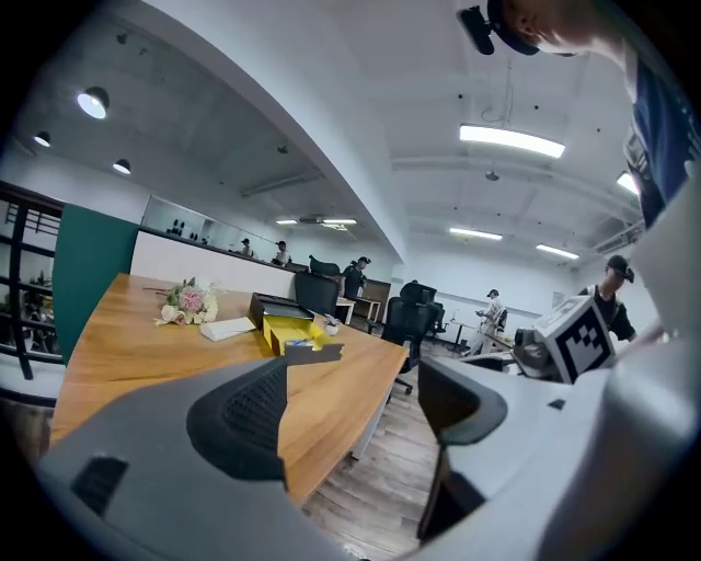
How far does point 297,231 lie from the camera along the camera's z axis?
5923 mm

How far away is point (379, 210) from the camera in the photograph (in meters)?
2.720

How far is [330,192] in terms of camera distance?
4.089 m

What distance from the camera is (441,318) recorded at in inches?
168.61

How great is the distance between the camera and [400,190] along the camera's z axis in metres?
3.436

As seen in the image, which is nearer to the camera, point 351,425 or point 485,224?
point 351,425

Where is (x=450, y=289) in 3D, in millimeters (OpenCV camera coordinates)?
(2857, 298, 4435)

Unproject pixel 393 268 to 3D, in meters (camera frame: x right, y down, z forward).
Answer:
(1.277, -0.335, 5.099)

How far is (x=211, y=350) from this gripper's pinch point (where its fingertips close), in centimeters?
39.1

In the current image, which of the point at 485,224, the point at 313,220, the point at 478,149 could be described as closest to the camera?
the point at 478,149

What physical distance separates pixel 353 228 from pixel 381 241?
199.9 centimetres

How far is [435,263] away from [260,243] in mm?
5582

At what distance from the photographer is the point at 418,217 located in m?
4.275

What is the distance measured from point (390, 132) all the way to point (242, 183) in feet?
14.346

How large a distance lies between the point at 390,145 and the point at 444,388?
3366 mm

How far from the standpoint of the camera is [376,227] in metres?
2.909

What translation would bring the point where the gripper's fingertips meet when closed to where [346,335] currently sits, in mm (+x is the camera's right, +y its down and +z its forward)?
(-37, 204, 624)

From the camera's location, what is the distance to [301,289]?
4.402 ft

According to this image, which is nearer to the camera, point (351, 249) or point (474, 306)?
point (474, 306)

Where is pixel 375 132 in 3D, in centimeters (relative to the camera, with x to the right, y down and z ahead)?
(33.7, -225.9, 202.3)

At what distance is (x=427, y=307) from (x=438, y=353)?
274.5 cm

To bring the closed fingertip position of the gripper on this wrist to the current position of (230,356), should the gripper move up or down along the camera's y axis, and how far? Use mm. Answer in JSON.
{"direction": "down", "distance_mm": 120}

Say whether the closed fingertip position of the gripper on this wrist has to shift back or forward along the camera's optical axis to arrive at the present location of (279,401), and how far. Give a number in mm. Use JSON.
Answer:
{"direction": "back", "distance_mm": 42}

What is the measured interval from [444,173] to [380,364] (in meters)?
3.496

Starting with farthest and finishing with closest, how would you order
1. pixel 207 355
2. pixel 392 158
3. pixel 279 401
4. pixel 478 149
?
pixel 392 158 > pixel 478 149 > pixel 207 355 > pixel 279 401

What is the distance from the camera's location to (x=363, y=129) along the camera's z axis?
1.785 metres
